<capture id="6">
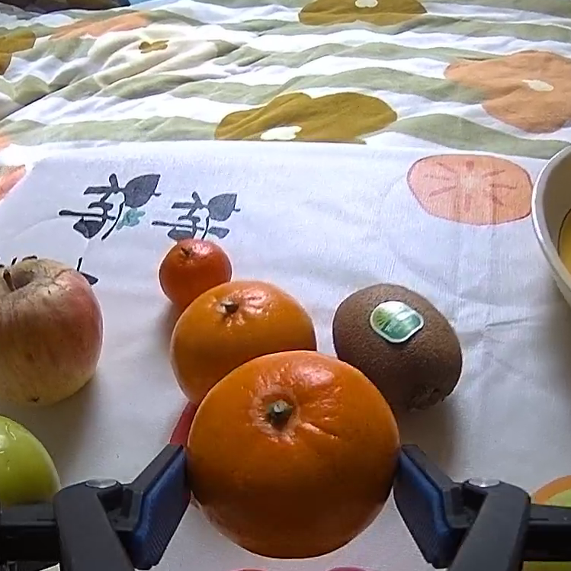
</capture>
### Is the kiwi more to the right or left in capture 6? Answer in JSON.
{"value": "right"}

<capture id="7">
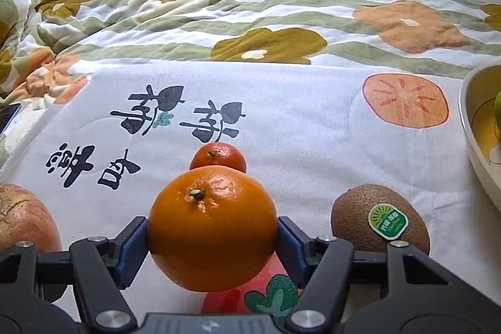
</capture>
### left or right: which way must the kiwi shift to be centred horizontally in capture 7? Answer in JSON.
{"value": "left"}

